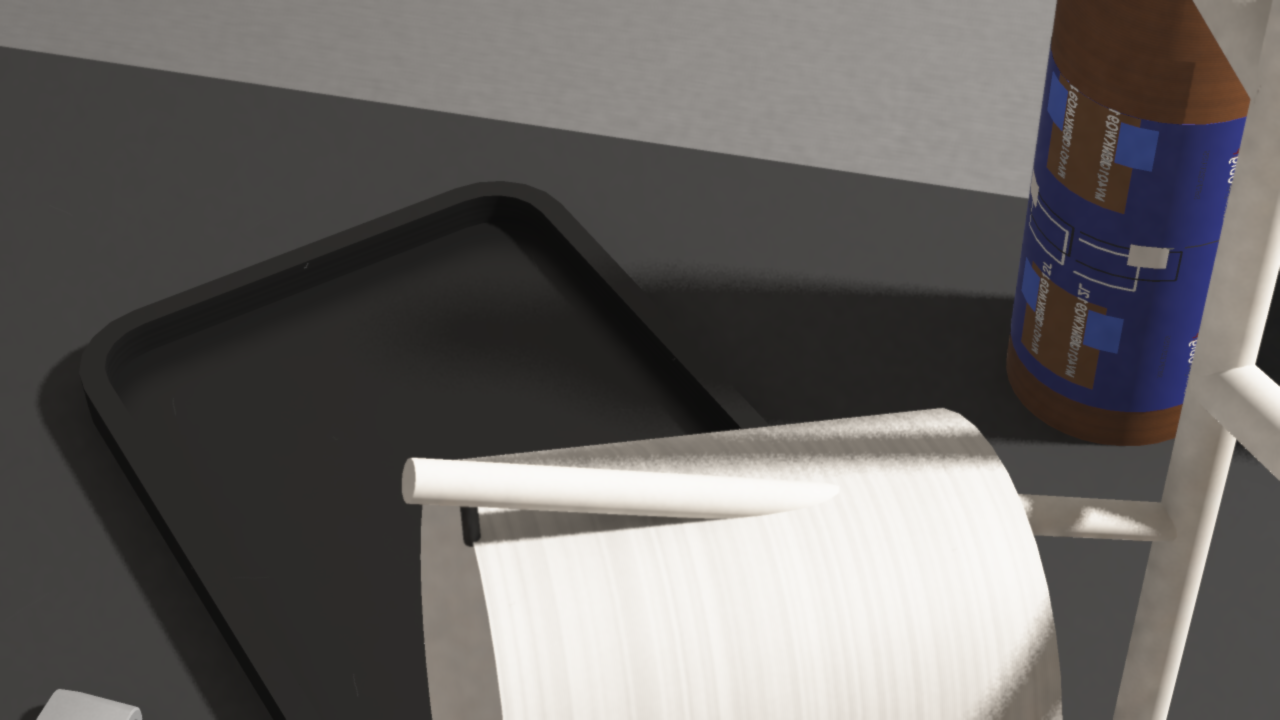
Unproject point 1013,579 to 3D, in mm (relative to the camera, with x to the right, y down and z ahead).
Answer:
(56, 33, 318)

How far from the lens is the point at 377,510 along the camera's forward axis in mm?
644

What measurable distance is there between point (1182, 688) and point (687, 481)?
0.33 metres

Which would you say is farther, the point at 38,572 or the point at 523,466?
the point at 38,572

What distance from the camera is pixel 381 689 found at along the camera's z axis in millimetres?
595

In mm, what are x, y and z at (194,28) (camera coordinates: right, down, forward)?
(-514, -382, 2460)

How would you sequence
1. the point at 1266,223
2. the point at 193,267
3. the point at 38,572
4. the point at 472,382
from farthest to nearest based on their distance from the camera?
1. the point at 193,267
2. the point at 472,382
3. the point at 38,572
4. the point at 1266,223

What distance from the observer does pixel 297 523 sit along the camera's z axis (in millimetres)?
641

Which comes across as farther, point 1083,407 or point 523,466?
point 1083,407

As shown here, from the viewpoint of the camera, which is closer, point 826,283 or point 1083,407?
point 1083,407

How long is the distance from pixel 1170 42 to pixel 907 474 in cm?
27.7

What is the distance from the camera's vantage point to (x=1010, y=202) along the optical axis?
0.75 meters

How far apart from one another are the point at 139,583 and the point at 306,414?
7.9 centimetres

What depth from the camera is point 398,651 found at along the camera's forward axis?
1.983 ft

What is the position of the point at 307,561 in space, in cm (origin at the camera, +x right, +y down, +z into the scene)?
(-9.8, 5.9, 63.0)

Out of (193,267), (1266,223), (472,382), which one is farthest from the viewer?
(193,267)

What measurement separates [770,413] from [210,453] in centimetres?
17.6

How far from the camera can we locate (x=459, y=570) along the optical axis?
32.3cm

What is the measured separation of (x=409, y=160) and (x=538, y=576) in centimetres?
48.6

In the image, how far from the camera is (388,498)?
0.65 metres

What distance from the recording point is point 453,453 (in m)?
0.66

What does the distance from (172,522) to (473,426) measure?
99 millimetres

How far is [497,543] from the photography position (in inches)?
12.12
